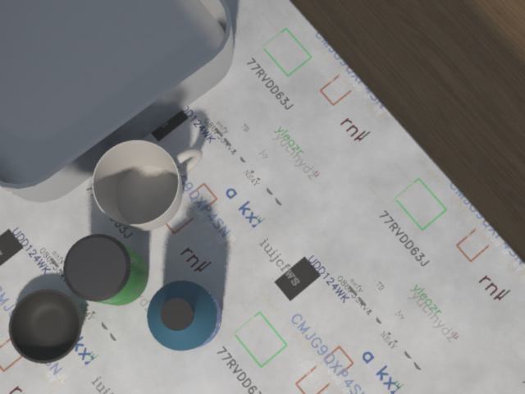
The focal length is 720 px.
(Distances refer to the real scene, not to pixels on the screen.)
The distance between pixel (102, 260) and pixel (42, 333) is 164mm.
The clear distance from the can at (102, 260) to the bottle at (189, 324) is 26mm.
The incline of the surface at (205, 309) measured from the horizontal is 54 degrees.
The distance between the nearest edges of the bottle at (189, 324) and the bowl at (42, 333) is 82mm.
